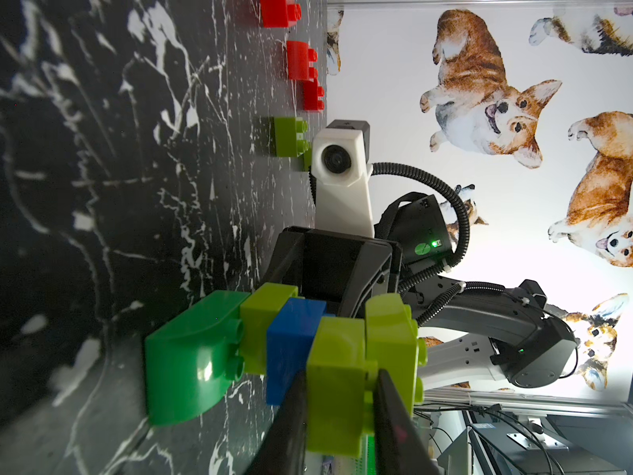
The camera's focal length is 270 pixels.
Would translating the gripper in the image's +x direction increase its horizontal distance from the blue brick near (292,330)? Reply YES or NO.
YES
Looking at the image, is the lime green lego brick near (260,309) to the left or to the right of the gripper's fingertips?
Left
